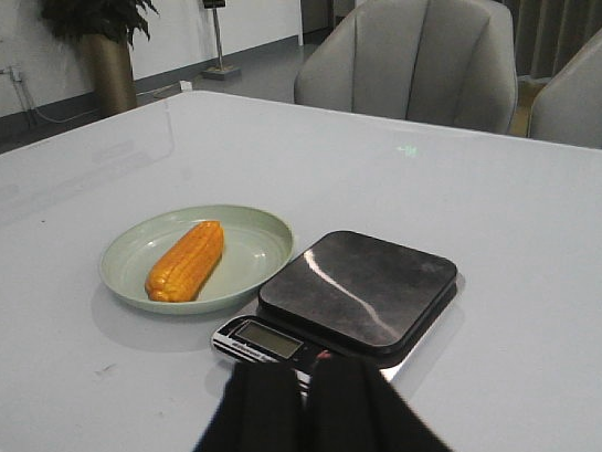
Q1. From the camera's view, does the corn at column 178, row 275 sit to the right or to the left of the scale at column 359, row 295?
A1. left

Q2. Is the corn at column 178, row 275 narrow enough for a parallel gripper with a 97 millimeters stroke?
A2. yes

